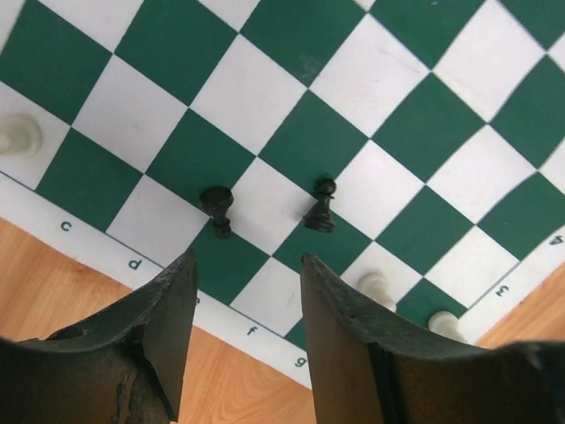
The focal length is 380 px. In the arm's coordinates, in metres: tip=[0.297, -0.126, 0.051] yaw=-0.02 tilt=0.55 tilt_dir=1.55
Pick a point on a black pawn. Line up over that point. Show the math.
Black pawn: pixel (215, 198)
Going straight down, the gripper lands at: (248, 223)
Offset right in the image ≈ -0.014 m
Offset up in the image ≈ 0.016 m
Image right, in the arm's axes = (cos(yaw), sin(yaw)) = (cos(-0.02), sin(-0.02)) = (1.000, -0.020)
Image up, in the arm's axes = (-sin(yaw), cos(yaw)) = (0.020, 1.000)
Move = offset right · image right + offset up · image up = -0.014 · (1.000, -0.020) + 0.016 · (0.020, 1.000) = (-0.014, 0.016) m
Target = tip + move = (0.297, -0.126) + (-0.014, 0.016) = (0.283, -0.110) m
Length of the move = √((-0.014)² + 0.016²) = 0.021 m
Lined up before moving (within 0.02 m)? 0.021 ≥ 0.02, so no
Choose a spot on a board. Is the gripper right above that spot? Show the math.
Board: pixel (439, 102)
Going straight down, the gripper lands at: (248, 223)
Offset right in the image ≈ 0.085 m
Offset up in the image ≈ 0.059 m
Image right, in the arm's axes = (cos(yaw), sin(yaw)) = (cos(-0.02), sin(-0.02)) = (1.000, -0.020)
Image up, in the arm's axes = (-sin(yaw), cos(yaw)) = (0.020, 1.000)
Move = offset right · image right + offset up · image up = 0.085 · (1.000, -0.020) + 0.059 · (0.020, 1.000) = (0.086, 0.057) m
Target = tip + move = (0.297, -0.126) + (0.086, 0.057) = (0.383, -0.069) m
Length of the move = √(0.086² + 0.057²) = 0.103 m
Lined up (within 0.02 m)? 0.103 ≥ 0.02, so no
